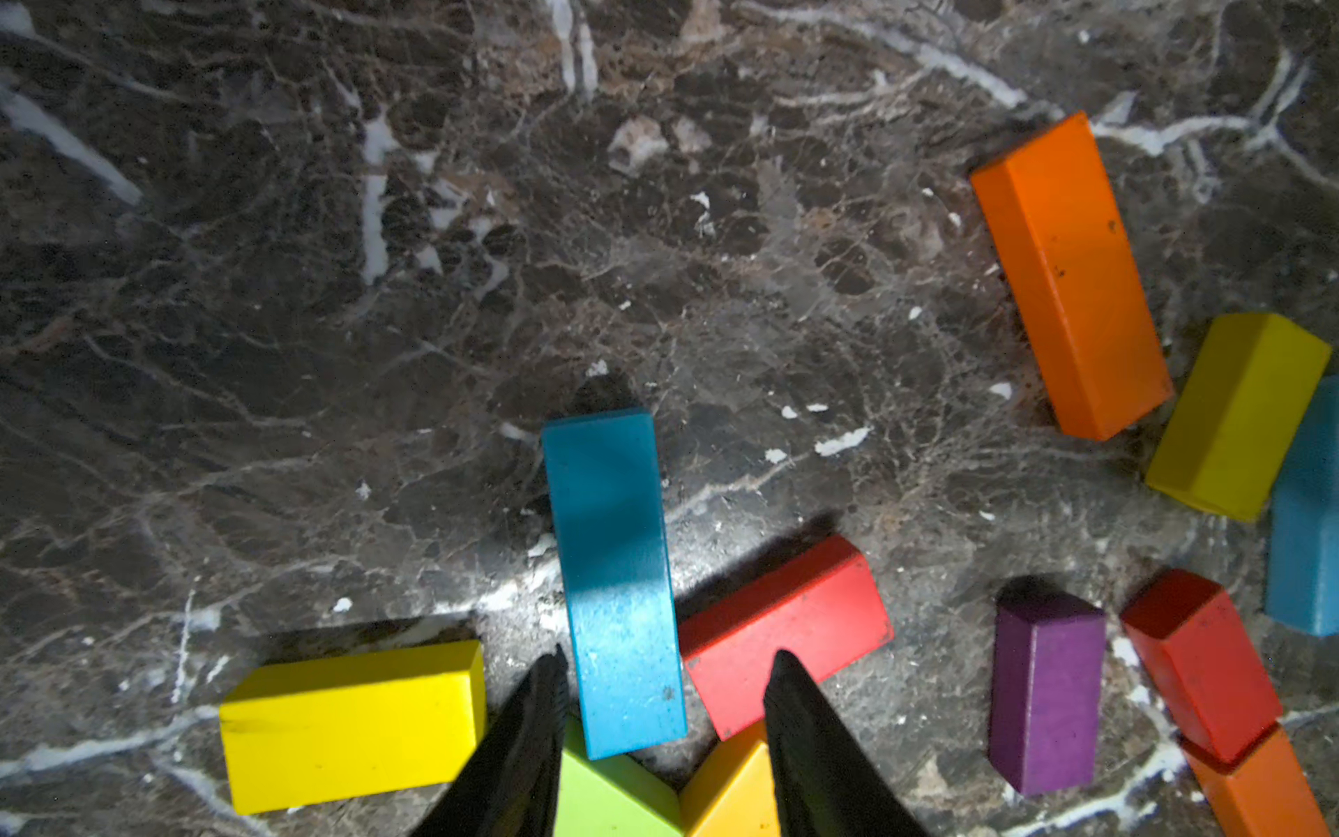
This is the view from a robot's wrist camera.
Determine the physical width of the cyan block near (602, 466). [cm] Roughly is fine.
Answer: 3
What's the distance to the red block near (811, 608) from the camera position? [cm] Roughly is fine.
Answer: 14
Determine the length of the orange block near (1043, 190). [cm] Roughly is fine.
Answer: 9
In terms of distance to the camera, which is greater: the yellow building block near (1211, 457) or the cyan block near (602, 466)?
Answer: yellow building block
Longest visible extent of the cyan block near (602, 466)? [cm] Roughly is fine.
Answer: 9
